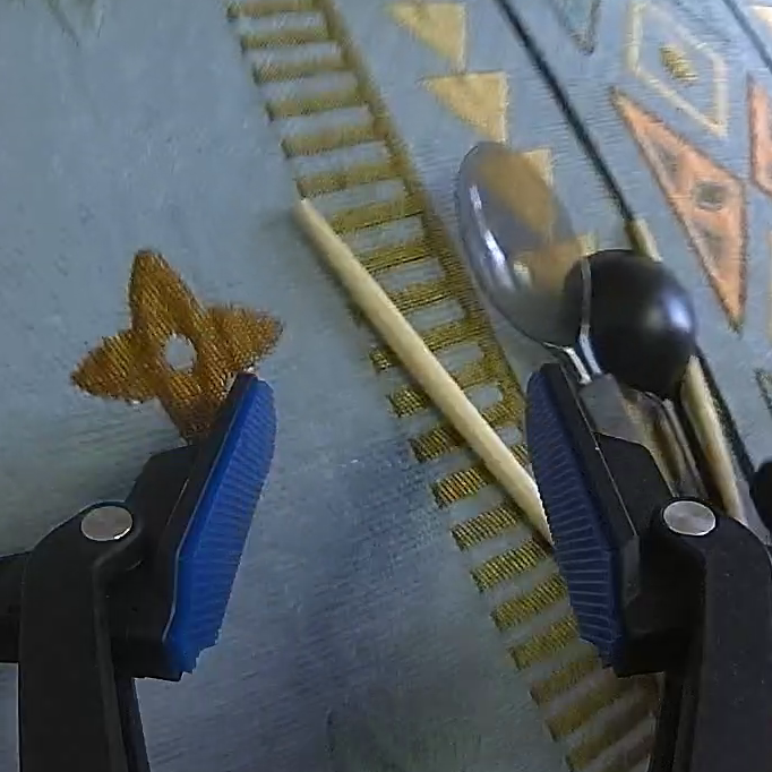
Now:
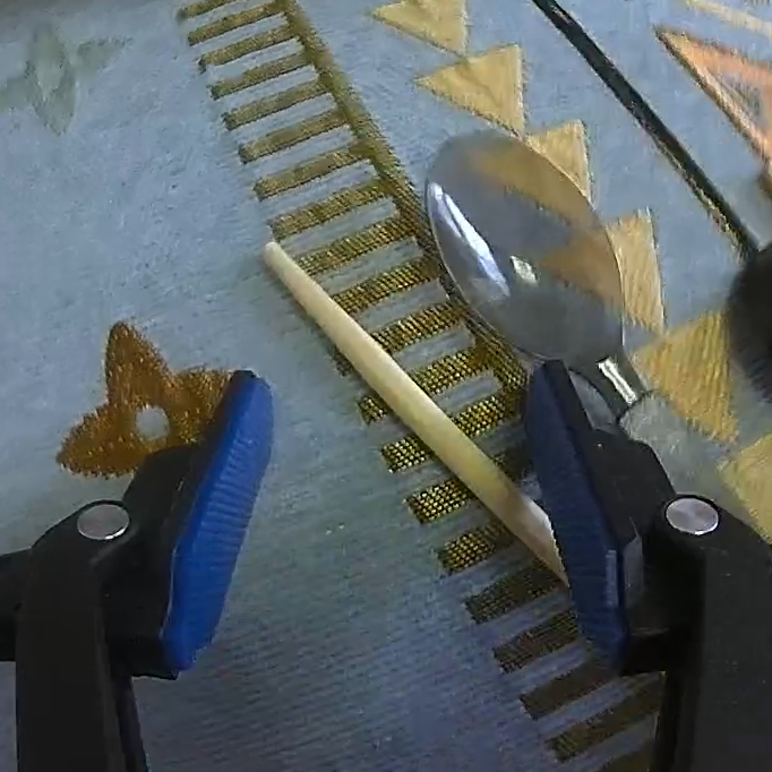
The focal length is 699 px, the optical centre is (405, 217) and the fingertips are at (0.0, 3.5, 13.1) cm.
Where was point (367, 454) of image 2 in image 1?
[376, 399]
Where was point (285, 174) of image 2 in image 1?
[311, 138]
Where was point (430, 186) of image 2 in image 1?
[455, 182]
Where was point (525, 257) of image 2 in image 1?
[523, 258]
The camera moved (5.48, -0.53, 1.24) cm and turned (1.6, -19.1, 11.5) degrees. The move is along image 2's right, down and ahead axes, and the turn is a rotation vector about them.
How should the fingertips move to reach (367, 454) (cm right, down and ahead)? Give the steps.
In image 1: (376, 399)
Lens distortion: small
With the camera's turn undone = (376, 399) rotated by (-1.6, 19.1, -11.5) degrees = (657, 408)
Parallax in x = 657 - 367 = 290 px
Pixels from centre = 657 - 405 = 252 px
Depth = (focal length * move right - pixels from centre * move ahead) / parallax = (699 * 5.48 - 252 * 1.24) / 290 = (3830.52 - 312.48) / 290 = 3518.04 / 290 = 12.1 cm
Right of the camera ≈ -0.7 cm
Down from the camera ≈ 4.3 cm
Offset = (right, down, depth) - fingertips = (-0.7, 4.3, 12.1) - (0.0, 3.5, 13.1) = (-0.7, 0.8, -1.0) cm
Is that point where the fingertips would close? yes
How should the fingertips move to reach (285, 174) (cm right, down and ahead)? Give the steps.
In image 1: (311, 138)
Lens distortion: small
With the camera's turn undone = (311, 138) rotated by (-1.6, 19.1, -11.5) degrees = (533, 154)
Parallax in x = 533 - 285 = 248 px
Pixels from centre = 533 - 405 = 128 px
Depth = (focal length * move right - pixels from centre * move ahead) / parallax = (699 * 5.48 - 128 * 1.24) / 248 = (3830.52 - 158.72) / 248 = 3671.8 / 248 = 14.8 cm
Right of the camera = (x - centre x) * depth / focal length = (285 - 405) * 14.8 / 699 = -2.5 cm
Down from the camera = (y - centre y) * depth / focal length = (174 - 217) * 14.8 / 699 = -0.9 cm
Offset = (right, down, depth) - fingertips = (-2.5, -0.9, 14.8) - (0.0, 3.5, 13.1) = (-2.5, -4.4, 1.7) cm
Is that point where the fingertips would close? no
